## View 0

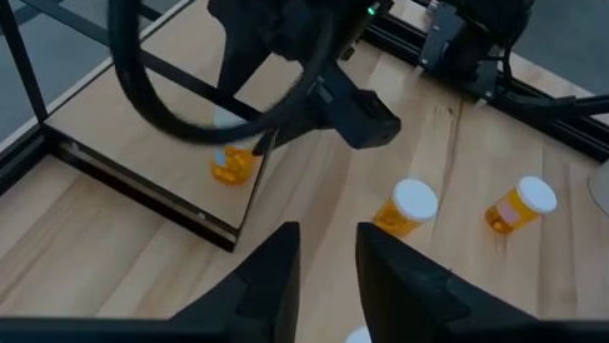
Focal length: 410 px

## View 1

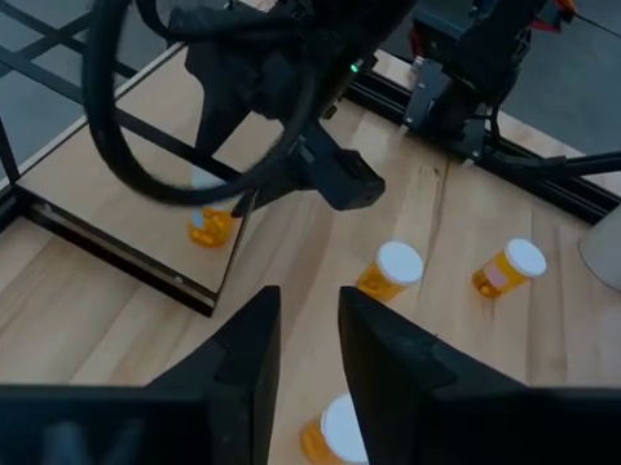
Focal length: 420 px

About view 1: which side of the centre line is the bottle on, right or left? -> Right
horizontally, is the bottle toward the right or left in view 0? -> Right
